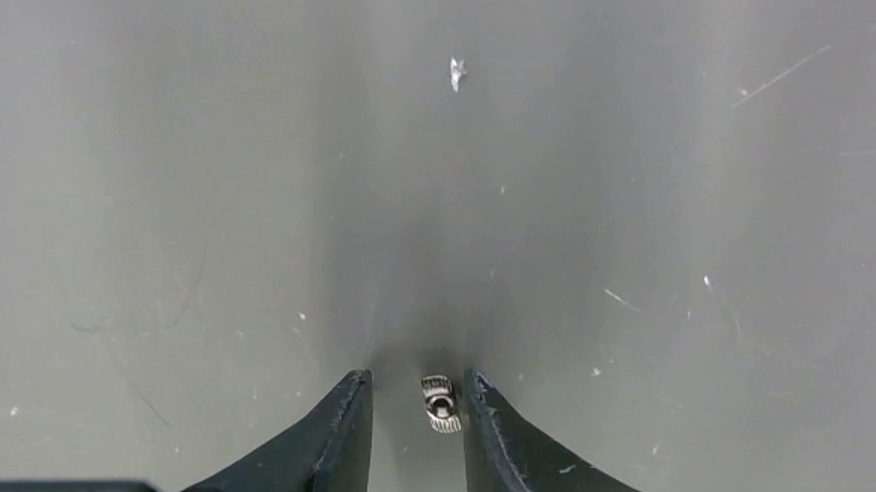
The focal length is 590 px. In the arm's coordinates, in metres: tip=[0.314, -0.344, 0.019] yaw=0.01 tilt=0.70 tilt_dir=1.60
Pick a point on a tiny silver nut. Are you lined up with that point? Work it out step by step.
Tiny silver nut: pixel (440, 400)
Spot straight below the gripper: (415, 382)
Offset right in the picture ≈ 0.007 m
Offset up in the picture ≈ -0.003 m
Picture right, in the arm's axes = (cos(yaw), sin(yaw)) = (cos(0.01), sin(0.01)) = (1.000, 0.010)
Picture up, in the arm's axes = (-sin(yaw), cos(yaw)) = (-0.010, 1.000)
Move = offset right × picture right + offset up × picture up = 0.007 × (1.000, 0.010) + (-0.003) × (-0.010, 1.000) = (0.007, -0.003) m
Goal = tip + move = (0.314, -0.344) + (0.007, -0.003) = (0.321, -0.347) m
Distance to move = √(0.007² + (-0.003)²) = 0.008 m
Lined up (within 0.02 m)? 0.008 < 0.02, so yes
